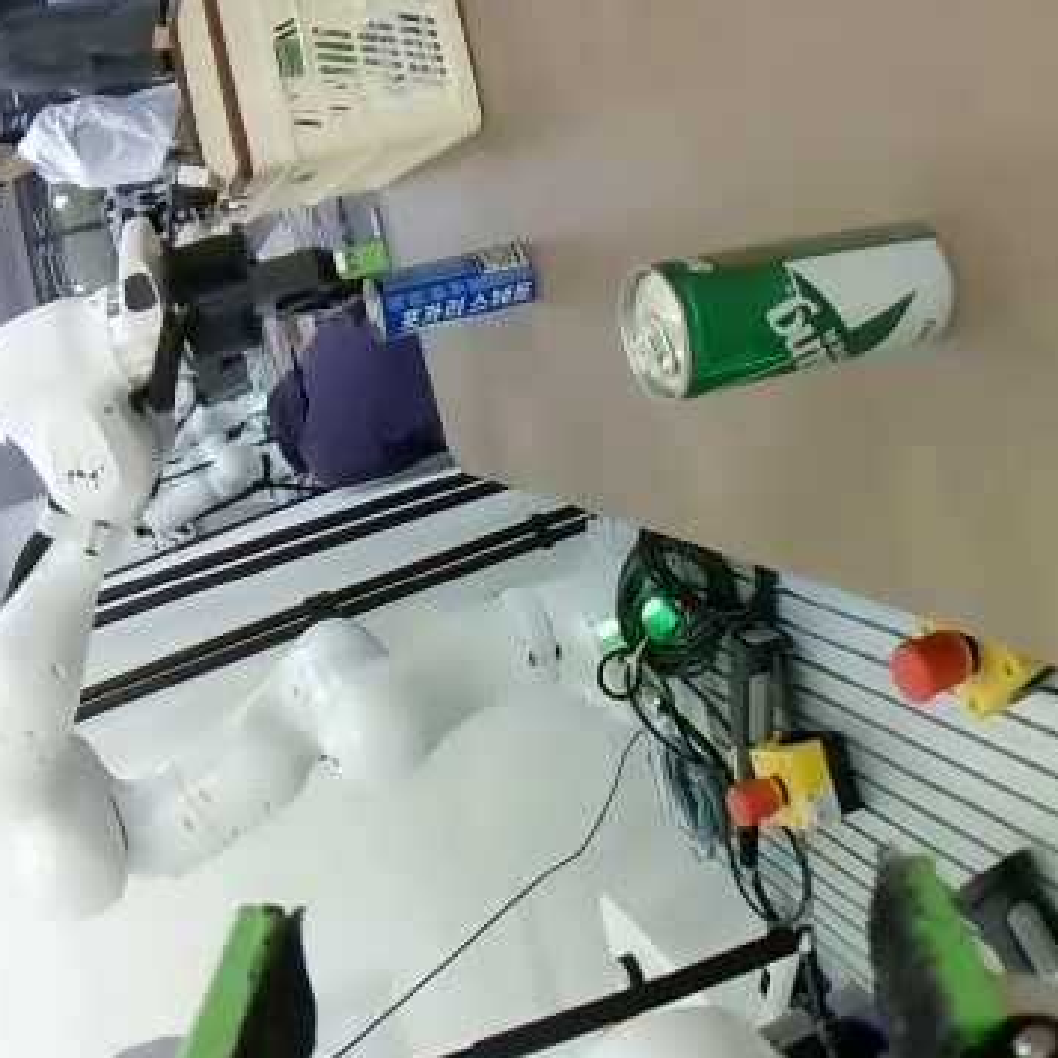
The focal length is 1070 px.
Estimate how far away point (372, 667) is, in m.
1.03
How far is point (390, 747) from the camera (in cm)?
102.5
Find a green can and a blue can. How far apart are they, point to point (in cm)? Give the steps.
Green can: pixel (789, 313), depth ≈ 38.4 cm
Blue can: pixel (459, 292), depth ≈ 82.0 cm
Offset across the image ≈ 23.0 cm
Depth offset = 82.0 − 38.4 = 43.6 cm
Total distance = √(offset across the image² + depth offset²) = √(23.0² + 43.6²) = 49.3 cm
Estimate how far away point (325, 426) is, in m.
2.29
